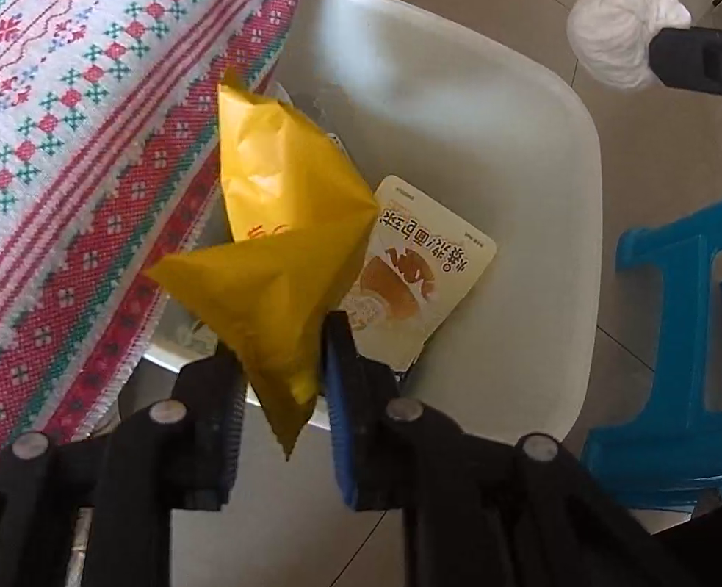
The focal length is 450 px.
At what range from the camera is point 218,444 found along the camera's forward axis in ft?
0.249

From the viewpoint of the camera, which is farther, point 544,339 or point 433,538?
point 544,339

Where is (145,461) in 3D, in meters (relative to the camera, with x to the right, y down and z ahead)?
(-0.033, 0.029, 0.064)

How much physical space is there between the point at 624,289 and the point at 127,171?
2.027 ft

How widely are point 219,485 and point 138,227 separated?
0.330ft

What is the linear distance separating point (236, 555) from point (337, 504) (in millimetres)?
107

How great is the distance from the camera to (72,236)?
11.3 cm

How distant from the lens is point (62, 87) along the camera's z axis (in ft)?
0.351

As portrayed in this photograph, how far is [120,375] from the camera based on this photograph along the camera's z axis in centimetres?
13.8

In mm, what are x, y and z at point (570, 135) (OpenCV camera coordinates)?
(130, -88, 240)

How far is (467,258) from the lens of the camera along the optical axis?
30.5 centimetres

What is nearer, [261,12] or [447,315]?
[261,12]

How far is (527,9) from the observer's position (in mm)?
650

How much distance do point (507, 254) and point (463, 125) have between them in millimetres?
92

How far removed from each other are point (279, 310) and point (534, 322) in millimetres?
180

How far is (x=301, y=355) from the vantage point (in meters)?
0.102

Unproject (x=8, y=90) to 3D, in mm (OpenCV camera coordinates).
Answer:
(-115, -63, 104)

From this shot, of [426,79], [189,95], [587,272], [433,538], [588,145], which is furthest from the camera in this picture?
[426,79]

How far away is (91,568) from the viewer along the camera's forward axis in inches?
1.68

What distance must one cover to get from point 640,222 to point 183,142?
2.201 ft

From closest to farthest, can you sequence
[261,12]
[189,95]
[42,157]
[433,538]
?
[433,538], [42,157], [189,95], [261,12]

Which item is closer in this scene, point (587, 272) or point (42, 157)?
point (42, 157)

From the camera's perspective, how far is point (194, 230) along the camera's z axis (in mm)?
165
